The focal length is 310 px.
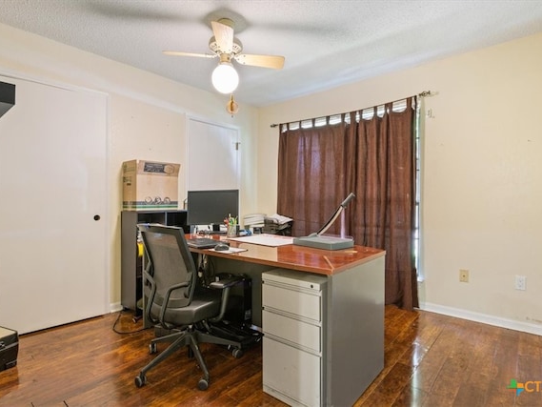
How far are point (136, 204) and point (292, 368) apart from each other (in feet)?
7.02

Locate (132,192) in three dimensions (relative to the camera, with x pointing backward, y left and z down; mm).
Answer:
(-3051, 1334, -111)

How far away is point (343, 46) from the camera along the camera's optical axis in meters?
2.72

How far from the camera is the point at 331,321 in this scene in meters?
1.51

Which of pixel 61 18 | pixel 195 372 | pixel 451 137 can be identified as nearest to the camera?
pixel 195 372

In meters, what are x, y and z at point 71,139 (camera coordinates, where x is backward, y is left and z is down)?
(-2.88, 1.80, -0.58)

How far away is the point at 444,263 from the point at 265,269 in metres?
1.82

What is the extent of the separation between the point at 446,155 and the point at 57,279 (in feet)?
12.4

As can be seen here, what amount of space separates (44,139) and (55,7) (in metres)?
1.04

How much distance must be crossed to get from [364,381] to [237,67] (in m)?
3.02

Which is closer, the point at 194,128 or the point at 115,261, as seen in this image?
the point at 115,261

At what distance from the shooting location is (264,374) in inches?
70.3

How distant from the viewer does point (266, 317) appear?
1.75 m

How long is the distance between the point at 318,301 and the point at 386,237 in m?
1.97

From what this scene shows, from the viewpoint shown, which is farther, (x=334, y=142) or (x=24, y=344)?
(x=334, y=142)

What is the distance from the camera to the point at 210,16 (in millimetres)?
2318

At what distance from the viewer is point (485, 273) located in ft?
8.92

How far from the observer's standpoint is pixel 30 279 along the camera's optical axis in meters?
2.68

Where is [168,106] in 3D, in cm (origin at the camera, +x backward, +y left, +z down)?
(-359, 117, -111)

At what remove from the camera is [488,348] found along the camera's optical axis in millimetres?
2233

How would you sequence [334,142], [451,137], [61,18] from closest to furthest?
[61,18], [451,137], [334,142]

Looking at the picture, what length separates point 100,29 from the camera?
2.56 meters

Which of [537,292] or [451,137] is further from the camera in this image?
[451,137]
